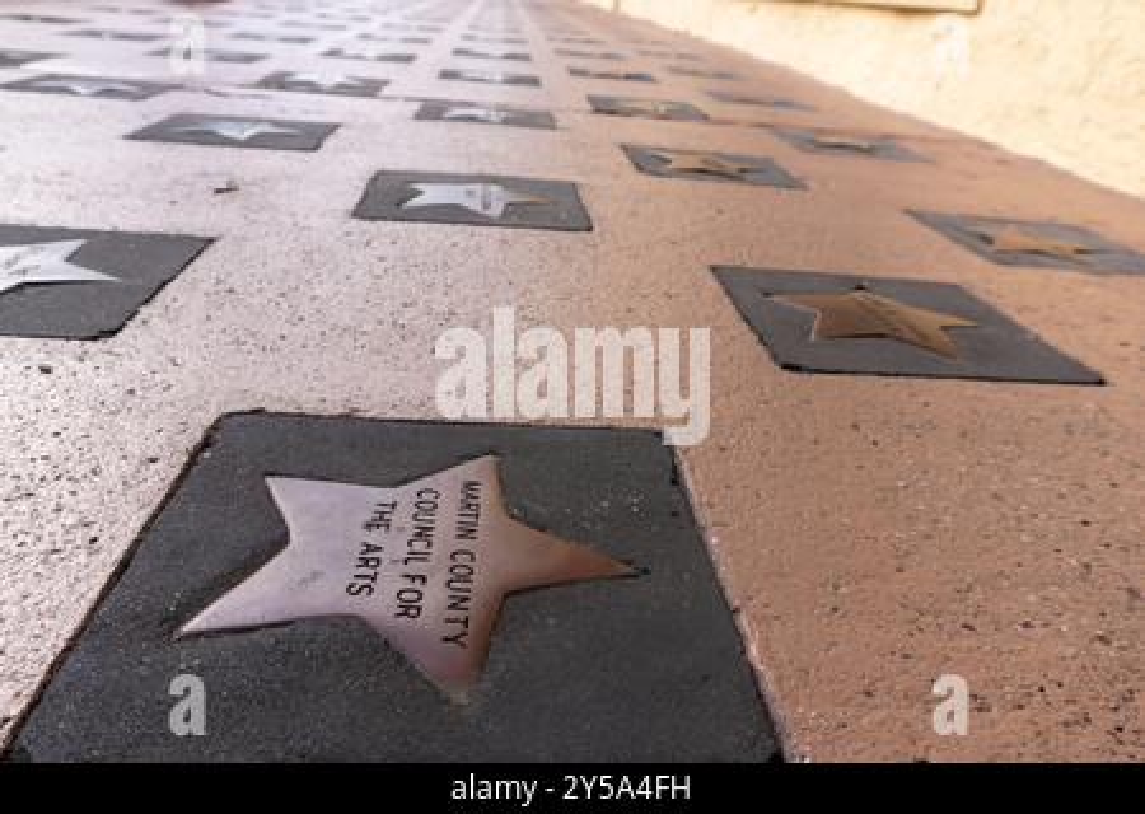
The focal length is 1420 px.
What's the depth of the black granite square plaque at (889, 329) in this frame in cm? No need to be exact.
107 cm

